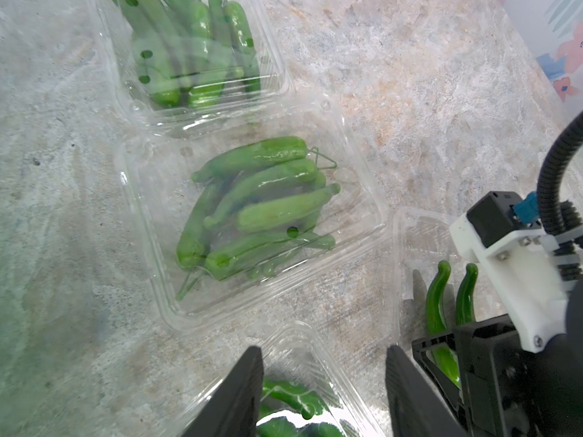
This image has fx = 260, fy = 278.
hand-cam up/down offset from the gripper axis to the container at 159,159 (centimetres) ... 2 up
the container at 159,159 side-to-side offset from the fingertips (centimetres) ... 14 to the left
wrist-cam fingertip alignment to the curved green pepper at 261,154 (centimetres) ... 5 to the left, then 3 up
